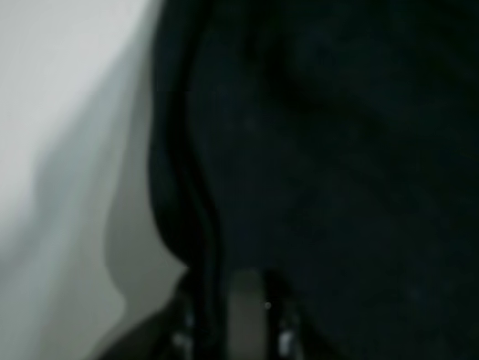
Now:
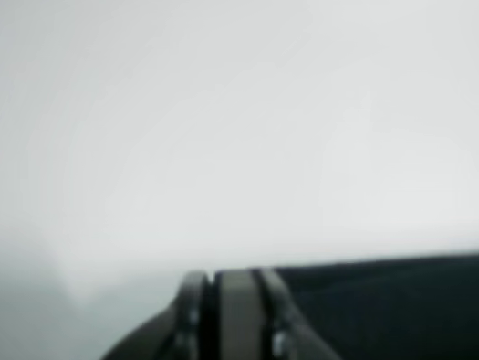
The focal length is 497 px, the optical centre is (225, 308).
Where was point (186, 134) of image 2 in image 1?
out of view
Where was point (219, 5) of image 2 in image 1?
out of view
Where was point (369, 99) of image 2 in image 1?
out of view
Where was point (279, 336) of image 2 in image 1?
on the gripper
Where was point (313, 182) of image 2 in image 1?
out of view
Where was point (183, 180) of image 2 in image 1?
out of view
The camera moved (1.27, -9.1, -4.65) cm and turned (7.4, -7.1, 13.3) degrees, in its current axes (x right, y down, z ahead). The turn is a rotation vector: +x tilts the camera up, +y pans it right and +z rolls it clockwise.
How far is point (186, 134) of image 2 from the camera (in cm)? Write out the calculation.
In image 1: out of view, so can't triangulate
Depth by eye ≈ 20.3 cm
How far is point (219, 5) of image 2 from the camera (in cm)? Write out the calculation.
In image 1: out of view, so can't triangulate
Depth by eye ≈ 20.7 cm
